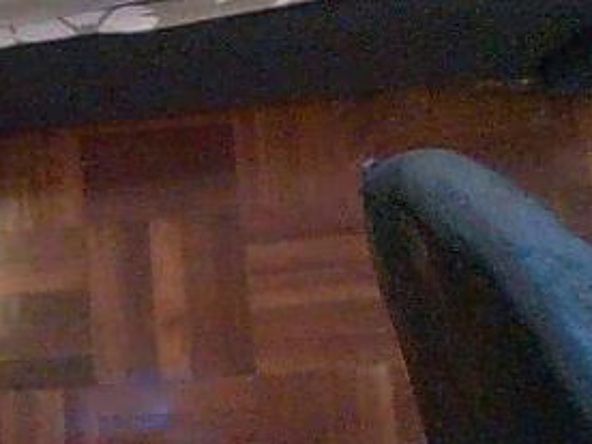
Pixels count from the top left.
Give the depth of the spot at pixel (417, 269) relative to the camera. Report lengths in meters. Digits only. 0.093
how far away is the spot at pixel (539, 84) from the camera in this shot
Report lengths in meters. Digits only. 0.751
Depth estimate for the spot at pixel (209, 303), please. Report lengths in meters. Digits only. 0.710
